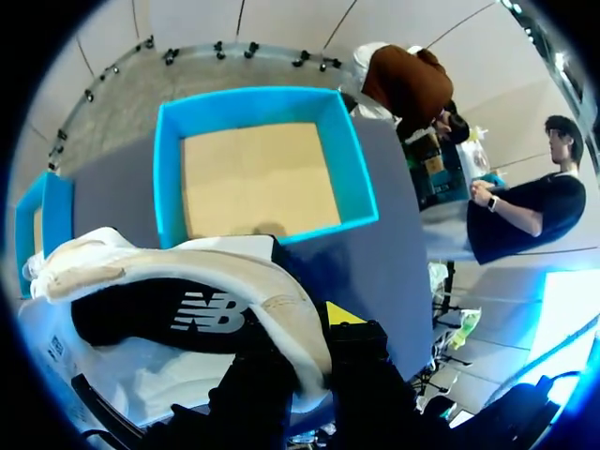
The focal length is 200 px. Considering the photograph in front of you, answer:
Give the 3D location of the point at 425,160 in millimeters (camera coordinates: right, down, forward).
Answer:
(820, -512, 1216)

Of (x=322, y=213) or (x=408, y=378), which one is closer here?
(x=322, y=213)

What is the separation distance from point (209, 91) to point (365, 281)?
1.630 metres

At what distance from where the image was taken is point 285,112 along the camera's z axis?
402mm

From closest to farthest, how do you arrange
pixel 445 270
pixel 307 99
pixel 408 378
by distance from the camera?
1. pixel 307 99
2. pixel 408 378
3. pixel 445 270

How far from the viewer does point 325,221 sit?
18.37 inches

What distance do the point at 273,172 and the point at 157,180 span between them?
25.8 cm

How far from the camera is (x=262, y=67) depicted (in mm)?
1249

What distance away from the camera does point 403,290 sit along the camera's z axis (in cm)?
54.6

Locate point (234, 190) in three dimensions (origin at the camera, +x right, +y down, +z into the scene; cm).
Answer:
(-17.0, -8.7, 39.9)

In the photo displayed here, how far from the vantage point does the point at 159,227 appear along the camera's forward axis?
8.96 inches

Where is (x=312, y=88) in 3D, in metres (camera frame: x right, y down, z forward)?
(-0.001, -0.298, 0.337)

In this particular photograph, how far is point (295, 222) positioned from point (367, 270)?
0.228m

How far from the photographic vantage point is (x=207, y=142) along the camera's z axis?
38.0 centimetres

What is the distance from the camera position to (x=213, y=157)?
1.262ft

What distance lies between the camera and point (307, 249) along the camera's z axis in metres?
0.451

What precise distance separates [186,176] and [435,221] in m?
1.032

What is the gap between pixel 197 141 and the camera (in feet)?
1.218

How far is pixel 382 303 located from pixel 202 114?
649mm

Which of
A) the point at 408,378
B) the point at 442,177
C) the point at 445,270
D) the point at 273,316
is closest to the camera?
the point at 273,316

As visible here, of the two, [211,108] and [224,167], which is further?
[224,167]

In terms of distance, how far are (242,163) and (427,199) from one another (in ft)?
4.566

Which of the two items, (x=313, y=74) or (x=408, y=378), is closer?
(x=408, y=378)
